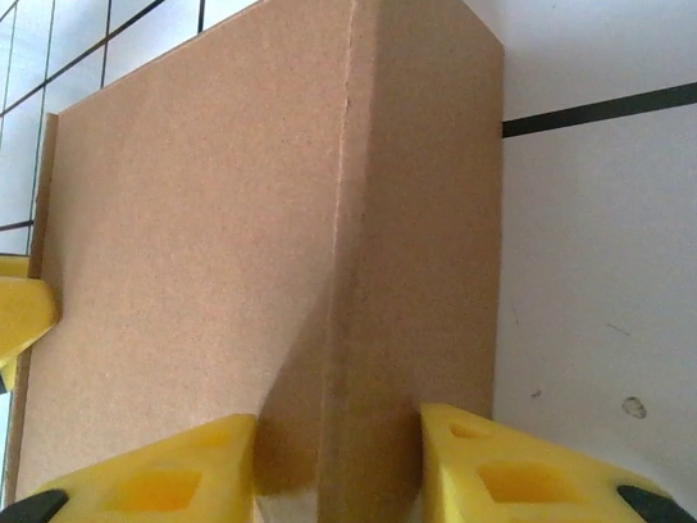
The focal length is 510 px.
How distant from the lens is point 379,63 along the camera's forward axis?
8.5 centimetres

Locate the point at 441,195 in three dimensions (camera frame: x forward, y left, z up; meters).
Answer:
(0.098, -0.018, 0.013)

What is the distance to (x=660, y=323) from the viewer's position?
9.6 cm

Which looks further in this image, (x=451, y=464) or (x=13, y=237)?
(x=13, y=237)

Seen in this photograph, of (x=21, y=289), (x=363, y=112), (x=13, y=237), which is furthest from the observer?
(x=13, y=237)

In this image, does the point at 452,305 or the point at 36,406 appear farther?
the point at 36,406

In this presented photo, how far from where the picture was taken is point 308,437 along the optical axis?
85mm

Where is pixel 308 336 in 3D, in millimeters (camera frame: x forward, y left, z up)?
(87, 7, -13)

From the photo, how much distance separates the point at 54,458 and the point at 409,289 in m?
0.129

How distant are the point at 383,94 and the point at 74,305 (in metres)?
0.120

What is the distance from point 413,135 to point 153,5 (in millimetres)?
215

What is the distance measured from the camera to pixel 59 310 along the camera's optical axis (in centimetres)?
15.9

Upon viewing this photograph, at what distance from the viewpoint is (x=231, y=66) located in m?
0.110

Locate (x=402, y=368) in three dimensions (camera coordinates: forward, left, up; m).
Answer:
(0.089, -0.009, -0.018)

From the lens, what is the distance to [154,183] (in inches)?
5.01

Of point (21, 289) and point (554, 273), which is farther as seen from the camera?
point (21, 289)

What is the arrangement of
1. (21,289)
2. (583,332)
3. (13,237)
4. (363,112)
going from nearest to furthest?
1. (363,112)
2. (583,332)
3. (21,289)
4. (13,237)

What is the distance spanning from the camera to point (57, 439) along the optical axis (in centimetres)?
15.0

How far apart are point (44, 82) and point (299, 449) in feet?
1.211

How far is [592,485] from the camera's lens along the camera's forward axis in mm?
65

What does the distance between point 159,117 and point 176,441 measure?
0.087 m

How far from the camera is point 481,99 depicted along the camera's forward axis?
0.363 ft

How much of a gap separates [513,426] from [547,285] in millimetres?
31
